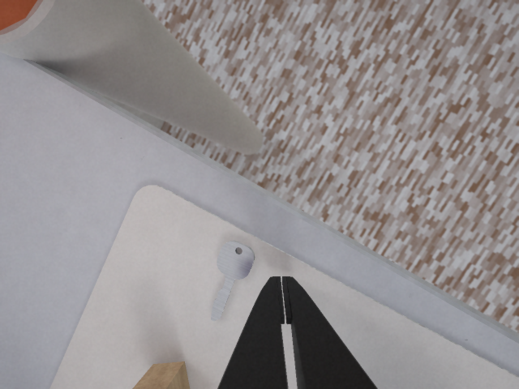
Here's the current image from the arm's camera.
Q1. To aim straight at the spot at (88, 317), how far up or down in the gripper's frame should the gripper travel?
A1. 3.8 centimetres down

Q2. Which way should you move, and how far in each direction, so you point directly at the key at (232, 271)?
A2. 2.7 centimetres to the left / 0.1 centimetres up

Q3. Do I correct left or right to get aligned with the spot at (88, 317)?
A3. left

